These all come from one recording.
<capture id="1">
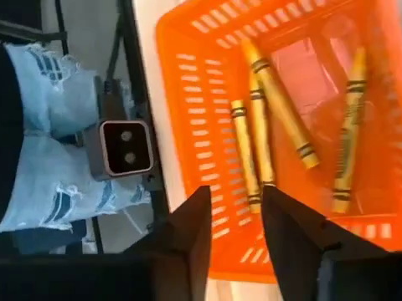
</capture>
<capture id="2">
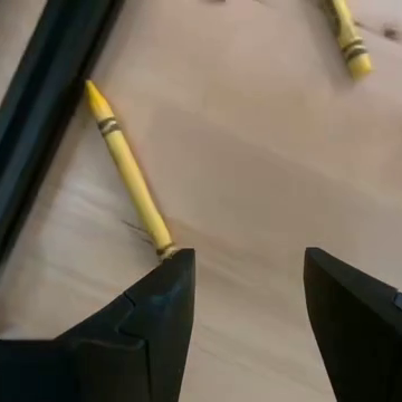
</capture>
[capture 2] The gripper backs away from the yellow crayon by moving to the right.
